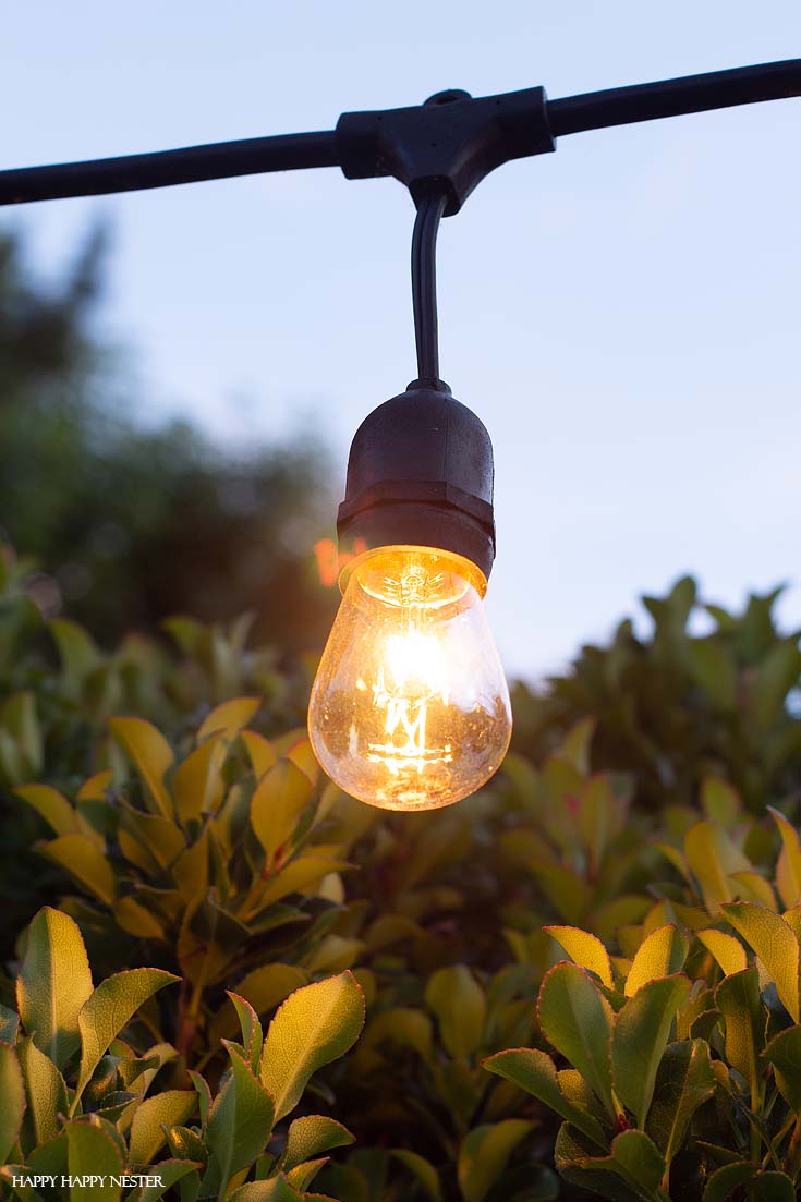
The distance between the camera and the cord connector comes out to 384 mm.
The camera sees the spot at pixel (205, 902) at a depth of 395 mm.
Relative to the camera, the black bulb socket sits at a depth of 348 mm.
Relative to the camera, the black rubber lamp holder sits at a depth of 355 mm.
